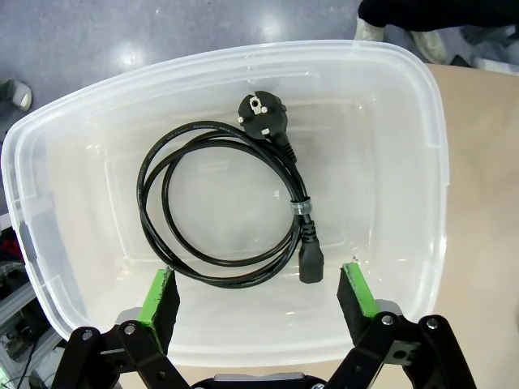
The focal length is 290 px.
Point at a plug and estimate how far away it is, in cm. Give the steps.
Location: (262, 111)
Endpoints: (263, 140), (283, 105)
Span in the image = sqrt((283 - 263)**2 + (140 - 105)**2) = 40 px
Actual span ~ 3.1 cm
Distance from the camera = focal length * actual span / span in the image = 290 * 3.1 / 40 = 22.5 cm
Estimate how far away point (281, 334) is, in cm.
22.2
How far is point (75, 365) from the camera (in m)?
0.070
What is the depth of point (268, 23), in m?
1.013
